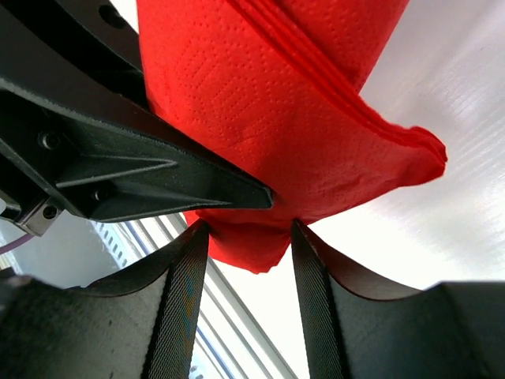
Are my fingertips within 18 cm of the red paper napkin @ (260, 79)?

Yep

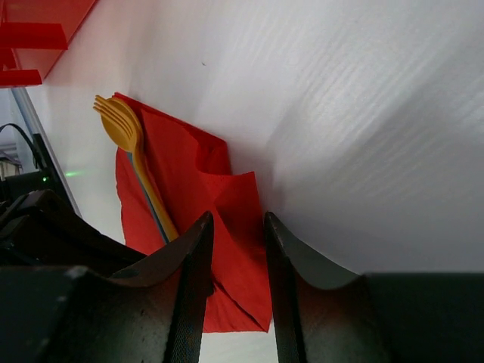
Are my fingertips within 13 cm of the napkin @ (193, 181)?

Yep

